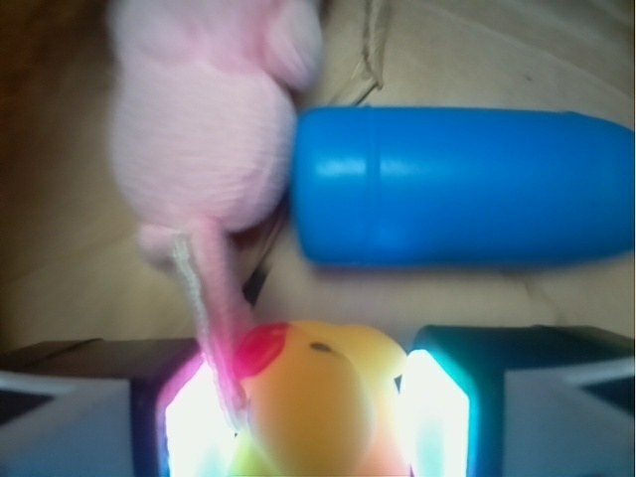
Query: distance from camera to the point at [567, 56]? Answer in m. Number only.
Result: 0.082
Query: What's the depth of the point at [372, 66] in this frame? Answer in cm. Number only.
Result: 9.1
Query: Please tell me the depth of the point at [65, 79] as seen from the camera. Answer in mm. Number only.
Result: 100
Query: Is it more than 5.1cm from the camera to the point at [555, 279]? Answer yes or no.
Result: yes
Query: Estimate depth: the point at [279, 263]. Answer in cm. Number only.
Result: 8.8
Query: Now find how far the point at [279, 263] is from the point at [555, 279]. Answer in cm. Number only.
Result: 7.2
